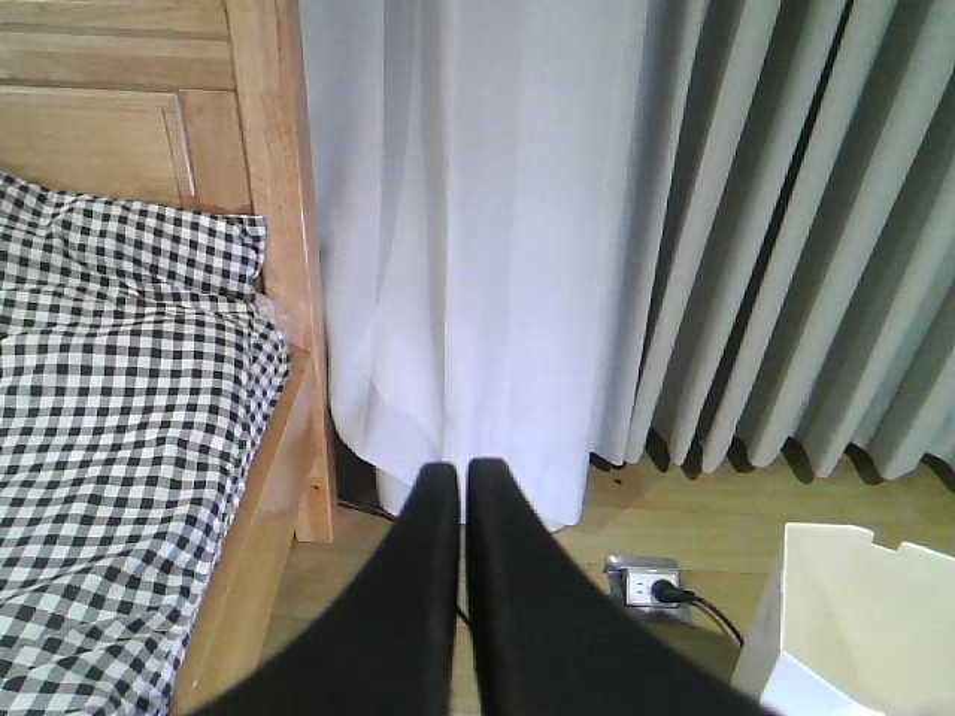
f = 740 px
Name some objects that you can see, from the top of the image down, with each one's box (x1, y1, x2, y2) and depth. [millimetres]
1. wooden bed: [0, 0, 336, 713], 850 mm
2. white curtain: [301, 0, 955, 525], 1018 mm
3. gray curtain: [609, 0, 955, 477], 1230 mm
4. black white checkered bedding: [0, 173, 288, 715], 755 mm
5. white box: [733, 524, 955, 716], 778 mm

